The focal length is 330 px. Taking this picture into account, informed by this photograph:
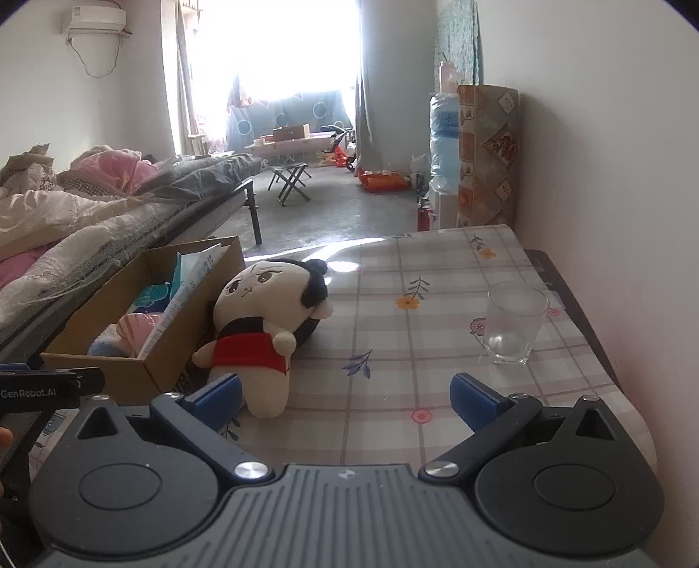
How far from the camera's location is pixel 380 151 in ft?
8.525

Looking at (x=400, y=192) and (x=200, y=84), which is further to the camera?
(x=200, y=84)

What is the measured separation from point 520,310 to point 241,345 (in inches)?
12.80

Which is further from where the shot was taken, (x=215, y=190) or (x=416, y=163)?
(x=416, y=163)

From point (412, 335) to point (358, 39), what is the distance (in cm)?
281.3

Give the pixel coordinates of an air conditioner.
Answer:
(94,19)

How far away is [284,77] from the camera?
321.5 cm

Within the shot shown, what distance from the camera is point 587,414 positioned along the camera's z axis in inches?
2.77

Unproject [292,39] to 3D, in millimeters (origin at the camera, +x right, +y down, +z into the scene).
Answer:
(-666, -3007, 2849)

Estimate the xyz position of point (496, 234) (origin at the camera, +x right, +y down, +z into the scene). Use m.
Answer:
(0.306, -0.134, 0.622)

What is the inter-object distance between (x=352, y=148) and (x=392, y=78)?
1.173m

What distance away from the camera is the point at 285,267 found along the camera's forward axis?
382 millimetres

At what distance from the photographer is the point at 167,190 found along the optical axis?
3.022ft

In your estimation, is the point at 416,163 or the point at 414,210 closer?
the point at 414,210

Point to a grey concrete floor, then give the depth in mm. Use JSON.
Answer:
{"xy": [341, 214], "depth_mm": 2108}

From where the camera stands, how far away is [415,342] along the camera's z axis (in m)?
0.407

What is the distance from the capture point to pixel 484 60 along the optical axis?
1.070 m

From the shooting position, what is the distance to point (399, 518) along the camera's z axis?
0.045 meters

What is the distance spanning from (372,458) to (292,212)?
2.169m

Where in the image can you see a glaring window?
(271,44)
